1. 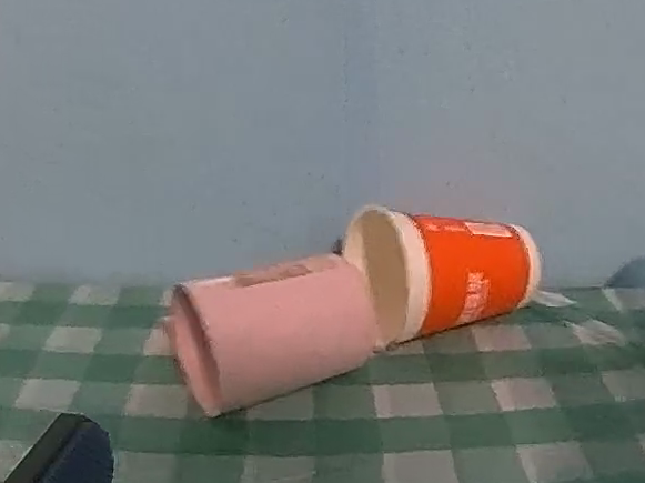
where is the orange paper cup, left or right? right
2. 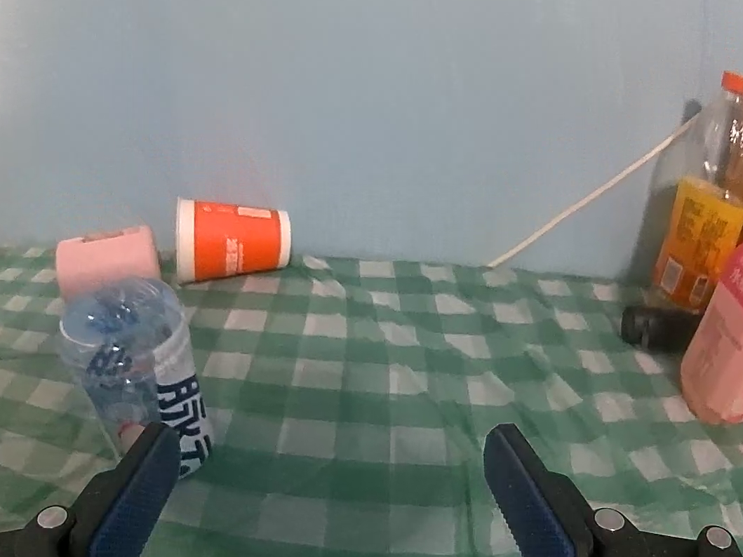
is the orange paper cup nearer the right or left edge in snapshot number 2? left
